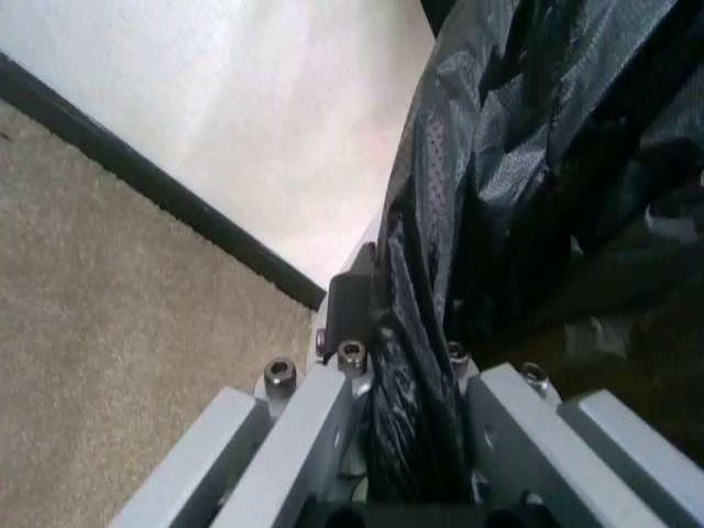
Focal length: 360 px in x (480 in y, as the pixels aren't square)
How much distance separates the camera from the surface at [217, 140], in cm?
42.4 cm.
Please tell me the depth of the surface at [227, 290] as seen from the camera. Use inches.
21.5 in.
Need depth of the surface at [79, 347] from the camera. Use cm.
39.3 cm.
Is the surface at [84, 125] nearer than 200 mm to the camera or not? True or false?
False.
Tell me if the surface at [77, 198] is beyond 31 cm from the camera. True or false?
True.
